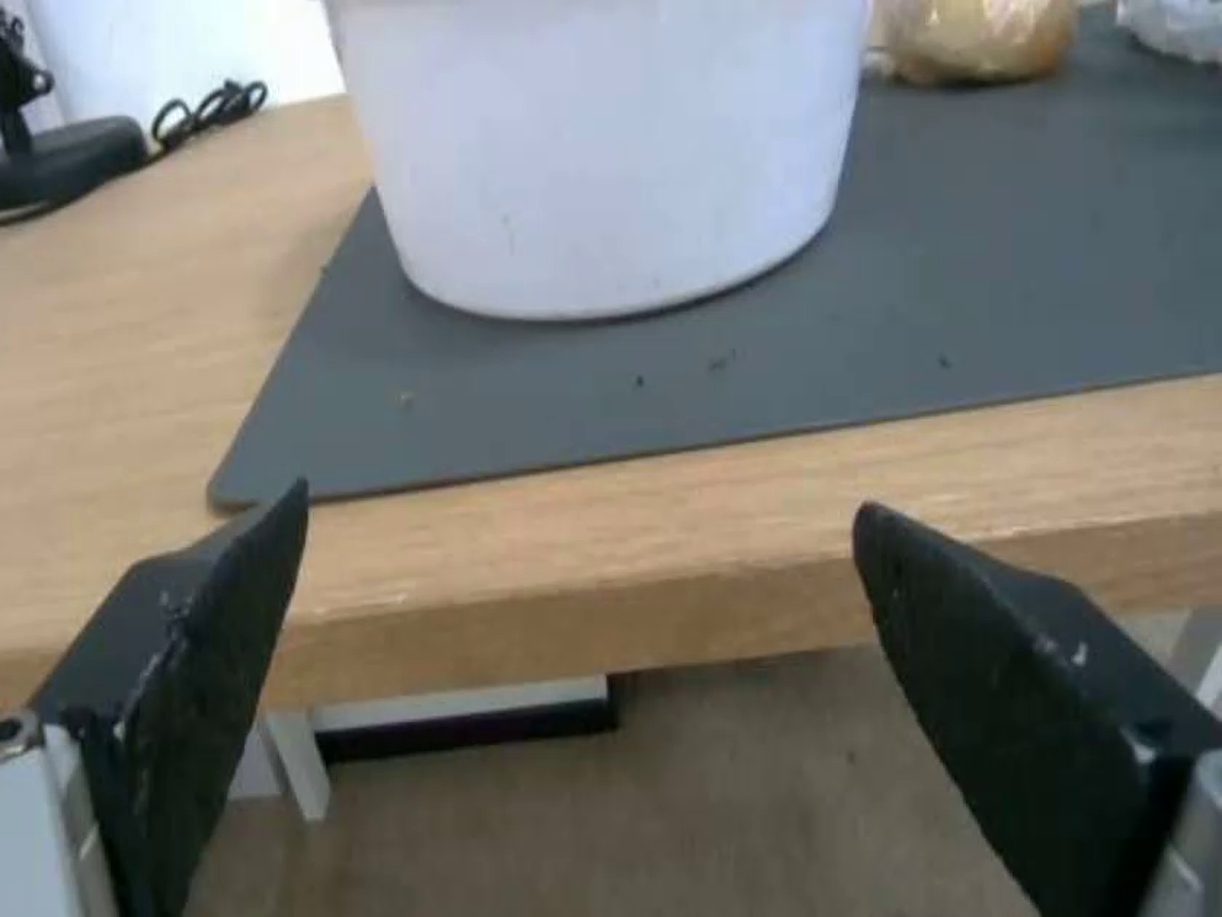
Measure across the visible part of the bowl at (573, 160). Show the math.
Real size ≈ 16.9 cm
Endpoints: (371, 160), (843, 160)
Size in the image = 843 − 371 = 472 px
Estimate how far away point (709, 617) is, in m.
0.164
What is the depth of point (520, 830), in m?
1.016
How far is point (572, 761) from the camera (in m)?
1.084
